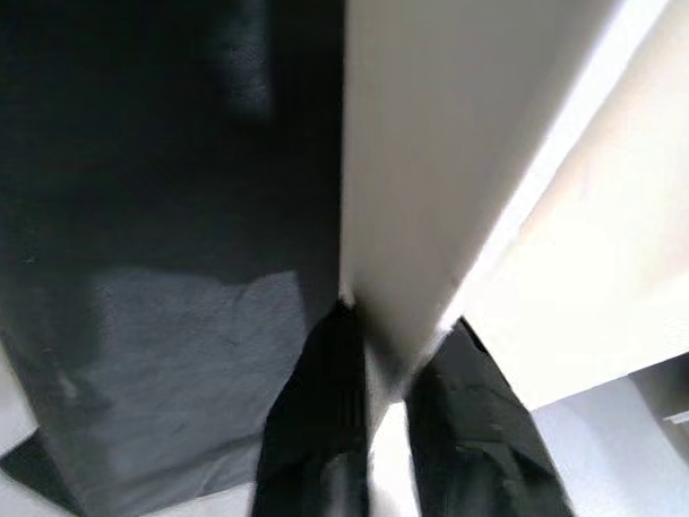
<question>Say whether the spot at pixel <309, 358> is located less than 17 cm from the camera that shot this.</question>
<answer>Yes</answer>
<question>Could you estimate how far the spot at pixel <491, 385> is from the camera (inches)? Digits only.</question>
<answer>2.6</answer>
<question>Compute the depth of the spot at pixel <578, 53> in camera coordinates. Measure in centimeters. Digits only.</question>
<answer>4.9</answer>
